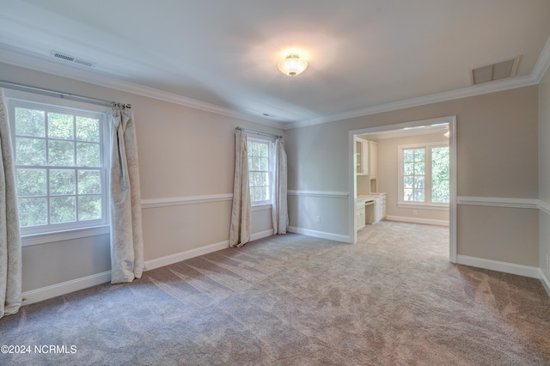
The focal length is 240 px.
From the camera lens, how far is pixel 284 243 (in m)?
4.72

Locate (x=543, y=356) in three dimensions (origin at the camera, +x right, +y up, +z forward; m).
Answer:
(1.95, -1.26, 1.74)

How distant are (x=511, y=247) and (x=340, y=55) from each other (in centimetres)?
341

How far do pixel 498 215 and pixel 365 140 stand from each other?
385 centimetres

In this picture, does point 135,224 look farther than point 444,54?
Yes

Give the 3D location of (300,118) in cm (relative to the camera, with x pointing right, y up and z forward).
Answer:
(55, 139, 521)

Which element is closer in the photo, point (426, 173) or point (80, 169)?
point (80, 169)

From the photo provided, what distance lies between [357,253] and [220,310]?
8.64 feet

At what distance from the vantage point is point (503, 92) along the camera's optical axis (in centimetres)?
325

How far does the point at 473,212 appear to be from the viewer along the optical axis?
3.50 m

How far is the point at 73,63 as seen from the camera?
2.64 m

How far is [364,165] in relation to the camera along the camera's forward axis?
662 cm

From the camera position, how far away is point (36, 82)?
2.59 meters

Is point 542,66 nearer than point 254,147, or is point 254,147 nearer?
point 542,66

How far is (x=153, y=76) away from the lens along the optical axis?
299 centimetres

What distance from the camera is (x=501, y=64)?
2732 millimetres

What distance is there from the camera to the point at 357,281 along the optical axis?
119 inches

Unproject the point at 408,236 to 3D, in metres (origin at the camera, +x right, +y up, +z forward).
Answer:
(2.91, -1.17, 5.23)

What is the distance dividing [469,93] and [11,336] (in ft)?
19.1

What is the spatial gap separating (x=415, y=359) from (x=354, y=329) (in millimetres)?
474

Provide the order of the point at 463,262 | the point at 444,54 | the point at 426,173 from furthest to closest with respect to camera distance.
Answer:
the point at 426,173 → the point at 463,262 → the point at 444,54

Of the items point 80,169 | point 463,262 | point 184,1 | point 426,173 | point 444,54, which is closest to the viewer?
point 184,1

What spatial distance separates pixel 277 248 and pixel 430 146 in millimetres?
5250
